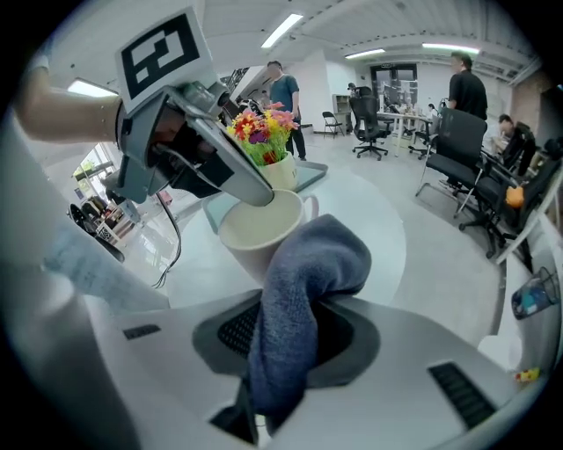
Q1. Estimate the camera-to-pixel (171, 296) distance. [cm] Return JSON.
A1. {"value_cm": 17.0}

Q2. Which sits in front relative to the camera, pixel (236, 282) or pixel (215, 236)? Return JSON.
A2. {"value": "pixel (236, 282)"}

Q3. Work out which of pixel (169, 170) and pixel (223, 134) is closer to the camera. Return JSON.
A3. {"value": "pixel (169, 170)"}

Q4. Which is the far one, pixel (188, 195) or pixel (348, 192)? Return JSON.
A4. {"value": "pixel (188, 195)"}

